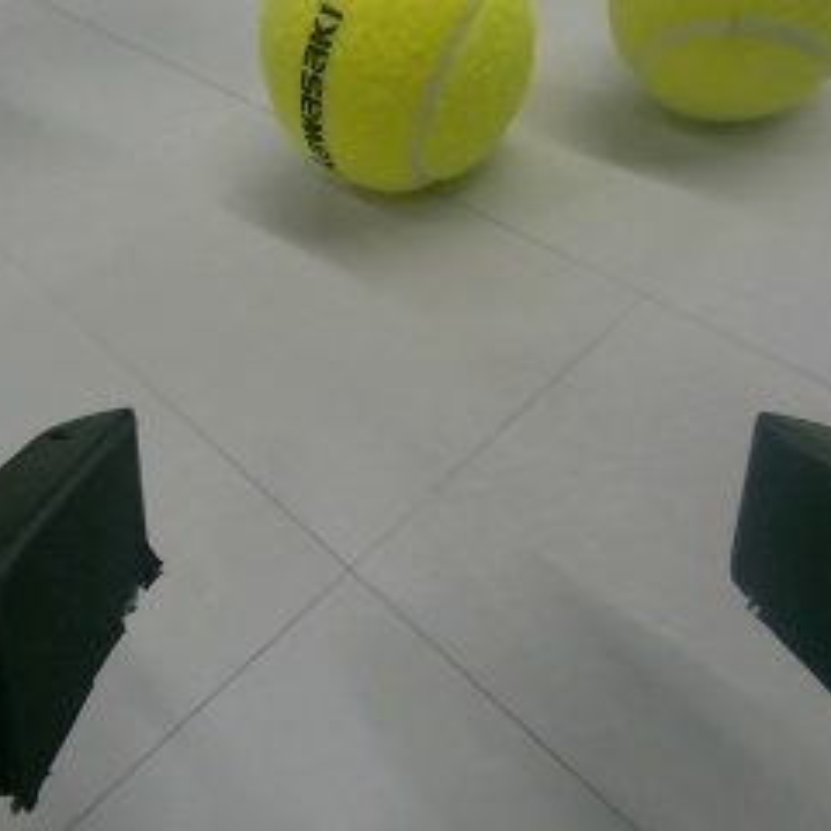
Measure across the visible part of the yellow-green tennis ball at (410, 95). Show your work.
Real size: about 5.9 cm
Opposite edges: (271, 95), (521, 95)
Size in pixels = 521 - 271 = 250 px
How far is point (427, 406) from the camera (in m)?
0.161
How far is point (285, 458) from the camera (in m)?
0.157
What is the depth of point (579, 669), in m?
0.123
